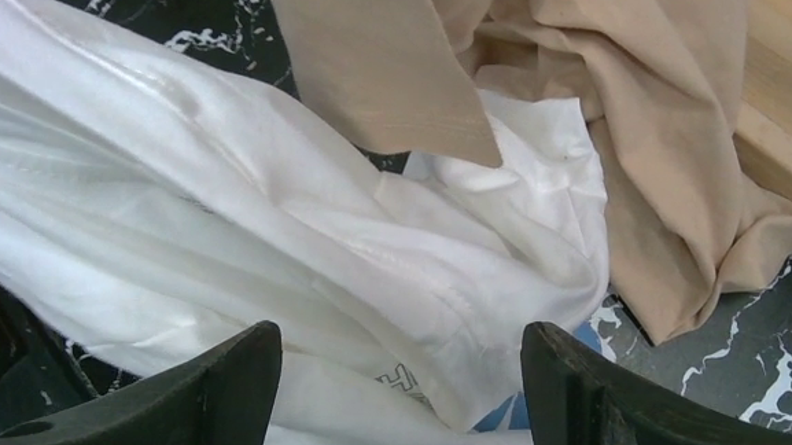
**Question:** If the gripper were to line up with the cloth @ (x=626, y=24), would it shift left or right?
**Answer:** right

**Question:** Project the fingertip-to-cloth @ (x=626, y=24) vector onto the approach axis: how long is it in mm? Number only.
**Answer:** 145

